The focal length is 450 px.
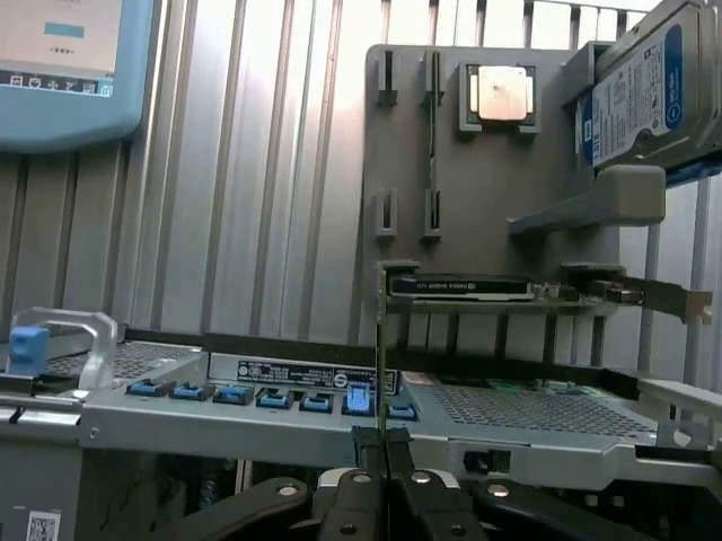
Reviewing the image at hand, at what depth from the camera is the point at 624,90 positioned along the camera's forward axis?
288mm

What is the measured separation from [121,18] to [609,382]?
45.9cm

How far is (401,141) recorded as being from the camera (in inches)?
13.90

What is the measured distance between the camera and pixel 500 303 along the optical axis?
0.911 feet

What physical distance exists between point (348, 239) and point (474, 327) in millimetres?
124

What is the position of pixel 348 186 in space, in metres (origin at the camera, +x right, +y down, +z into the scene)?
(-0.010, -0.072, 0.360)

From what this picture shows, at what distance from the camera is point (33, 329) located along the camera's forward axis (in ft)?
0.64

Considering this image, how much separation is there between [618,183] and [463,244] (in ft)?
0.47

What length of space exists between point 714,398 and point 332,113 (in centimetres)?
32.4

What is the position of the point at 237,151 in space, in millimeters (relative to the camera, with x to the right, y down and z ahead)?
(-99, -100, 358)

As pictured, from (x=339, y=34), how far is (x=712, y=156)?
0.915ft

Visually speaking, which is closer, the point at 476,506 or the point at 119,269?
the point at 476,506

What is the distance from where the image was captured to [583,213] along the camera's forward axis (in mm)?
243

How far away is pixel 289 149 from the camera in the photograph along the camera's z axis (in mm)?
359

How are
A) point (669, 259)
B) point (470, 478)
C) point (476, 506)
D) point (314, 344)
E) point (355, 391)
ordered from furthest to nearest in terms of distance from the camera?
1. point (669, 259)
2. point (314, 344)
3. point (355, 391)
4. point (470, 478)
5. point (476, 506)

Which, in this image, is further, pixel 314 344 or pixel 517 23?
pixel 517 23

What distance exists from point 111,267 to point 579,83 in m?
0.39

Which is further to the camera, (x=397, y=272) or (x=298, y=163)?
(x=298, y=163)

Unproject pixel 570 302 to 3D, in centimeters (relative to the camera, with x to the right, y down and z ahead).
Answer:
(13.4, 1.7, 28.3)

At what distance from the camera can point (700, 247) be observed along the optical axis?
36.7 centimetres

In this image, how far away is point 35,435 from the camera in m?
0.18

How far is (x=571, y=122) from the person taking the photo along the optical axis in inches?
14.10

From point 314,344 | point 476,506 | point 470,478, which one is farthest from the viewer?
point 314,344
